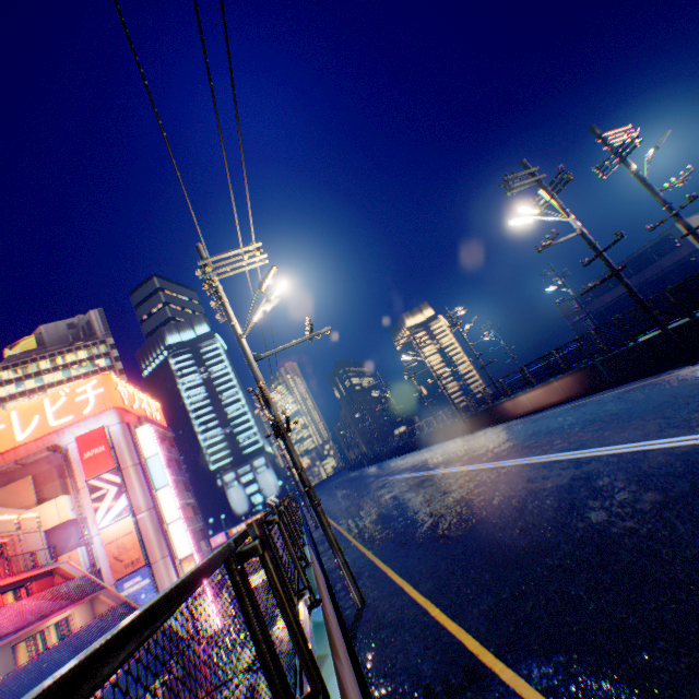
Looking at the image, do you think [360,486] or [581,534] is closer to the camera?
[581,534]

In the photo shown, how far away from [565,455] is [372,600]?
21.1 ft

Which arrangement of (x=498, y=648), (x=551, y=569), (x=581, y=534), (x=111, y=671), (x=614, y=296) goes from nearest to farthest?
(x=111, y=671), (x=498, y=648), (x=551, y=569), (x=581, y=534), (x=614, y=296)

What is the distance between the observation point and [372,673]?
4922 millimetres

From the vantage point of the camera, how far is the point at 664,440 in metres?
7.25

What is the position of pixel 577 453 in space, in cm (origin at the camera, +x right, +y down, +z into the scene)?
(610, 279, 936)

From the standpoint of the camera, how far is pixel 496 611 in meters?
4.80

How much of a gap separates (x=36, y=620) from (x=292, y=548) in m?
26.6

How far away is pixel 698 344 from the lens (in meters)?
12.0

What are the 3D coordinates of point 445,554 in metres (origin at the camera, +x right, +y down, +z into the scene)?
(2.07, 4.44, 7.58)

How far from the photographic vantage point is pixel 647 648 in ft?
10.4

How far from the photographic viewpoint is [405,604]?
6344mm

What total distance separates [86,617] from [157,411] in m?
25.9

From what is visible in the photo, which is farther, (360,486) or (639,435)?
(360,486)

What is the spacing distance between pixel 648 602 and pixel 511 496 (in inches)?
214

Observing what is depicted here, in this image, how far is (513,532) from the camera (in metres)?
6.84

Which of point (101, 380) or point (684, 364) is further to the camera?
point (101, 380)

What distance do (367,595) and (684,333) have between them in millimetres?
13561

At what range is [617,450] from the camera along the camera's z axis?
8.08m

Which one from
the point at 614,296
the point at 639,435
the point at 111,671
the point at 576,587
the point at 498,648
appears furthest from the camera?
the point at 614,296

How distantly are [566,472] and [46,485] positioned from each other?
42087 mm

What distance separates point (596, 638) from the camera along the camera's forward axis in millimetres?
3547

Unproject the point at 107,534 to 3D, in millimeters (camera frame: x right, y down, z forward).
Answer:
(-21382, 16362, 30891)
